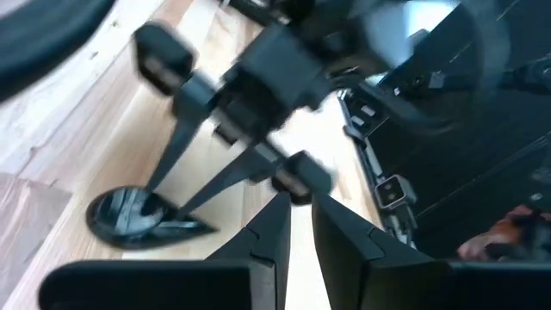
[request] how far forward must the claw go to be level with the glossy black teardrop plate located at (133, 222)
Measure in cm. Just the number.
[reply] 7.1
[request] Should the TCP slide left or right to align with the glossy black teardrop plate?
[reply] left
